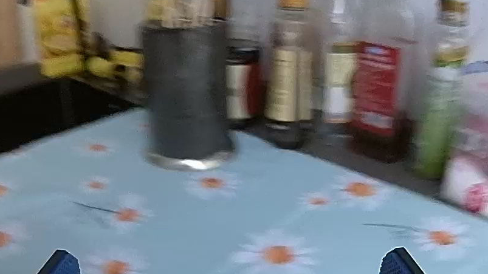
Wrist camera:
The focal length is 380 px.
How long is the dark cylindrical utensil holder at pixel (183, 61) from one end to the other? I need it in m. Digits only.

0.161

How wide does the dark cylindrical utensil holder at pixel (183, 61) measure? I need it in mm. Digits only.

91

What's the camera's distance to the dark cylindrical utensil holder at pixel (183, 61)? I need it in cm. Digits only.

38.7

